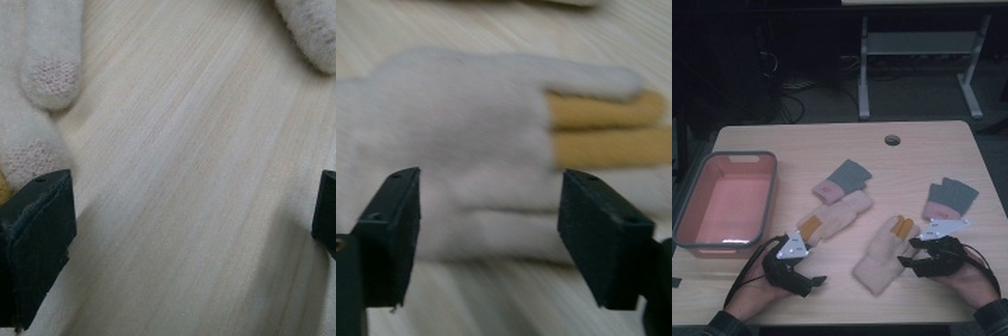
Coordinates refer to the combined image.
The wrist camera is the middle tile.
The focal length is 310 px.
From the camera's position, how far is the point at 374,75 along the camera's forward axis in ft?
0.430

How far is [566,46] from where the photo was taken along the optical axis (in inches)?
7.30

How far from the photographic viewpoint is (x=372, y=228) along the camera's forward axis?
0.063 m

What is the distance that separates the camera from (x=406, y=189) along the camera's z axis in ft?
0.262

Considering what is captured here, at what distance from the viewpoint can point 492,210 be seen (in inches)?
5.29

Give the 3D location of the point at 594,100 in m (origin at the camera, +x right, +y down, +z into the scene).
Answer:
(0.040, -0.031, 0.145)

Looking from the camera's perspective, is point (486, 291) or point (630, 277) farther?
point (486, 291)

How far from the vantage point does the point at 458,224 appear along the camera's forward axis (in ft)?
0.427

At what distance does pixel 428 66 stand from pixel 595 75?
0.075 m

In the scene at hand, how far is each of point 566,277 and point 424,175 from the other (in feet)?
0.234

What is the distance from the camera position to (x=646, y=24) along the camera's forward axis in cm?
19.8

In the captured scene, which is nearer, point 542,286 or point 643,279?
point 643,279

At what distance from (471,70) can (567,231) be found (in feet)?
0.254

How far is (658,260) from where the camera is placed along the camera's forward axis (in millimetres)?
70

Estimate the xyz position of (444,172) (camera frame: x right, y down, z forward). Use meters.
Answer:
(-0.026, 0.002, 0.131)

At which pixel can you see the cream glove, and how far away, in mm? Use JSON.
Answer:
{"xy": [444, 147], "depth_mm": 127}

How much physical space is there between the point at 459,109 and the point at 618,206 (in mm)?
74
